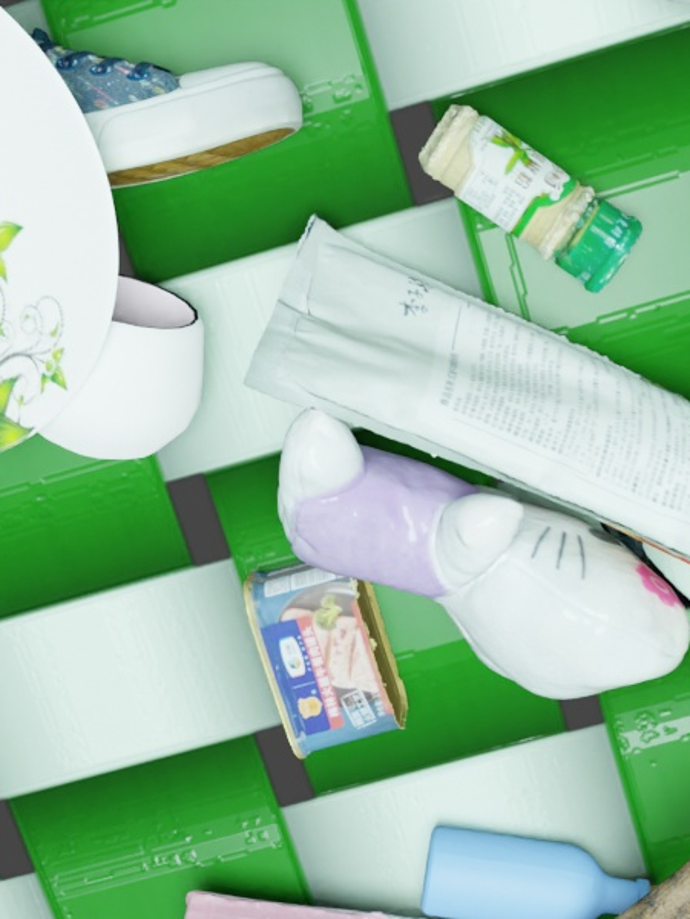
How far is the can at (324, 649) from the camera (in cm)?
73.2
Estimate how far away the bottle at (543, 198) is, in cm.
67.7
